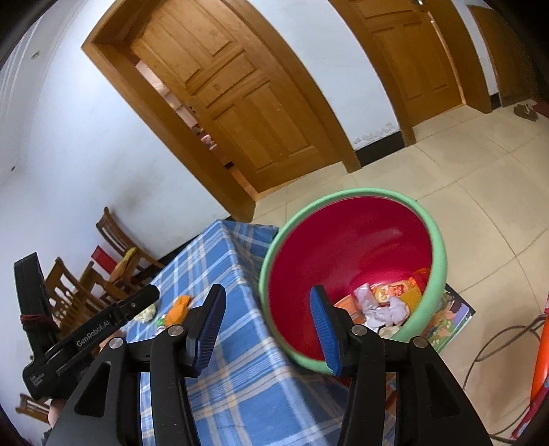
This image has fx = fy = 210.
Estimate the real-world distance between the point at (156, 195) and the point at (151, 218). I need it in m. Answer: 0.283 meters
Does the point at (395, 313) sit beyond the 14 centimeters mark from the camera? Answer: yep
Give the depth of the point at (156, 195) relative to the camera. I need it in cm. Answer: 149.4 centimeters
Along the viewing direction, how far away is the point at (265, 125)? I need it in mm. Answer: 1380 millimeters
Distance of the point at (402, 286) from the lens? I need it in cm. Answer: 35.8 centimeters
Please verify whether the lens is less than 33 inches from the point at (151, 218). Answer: nope
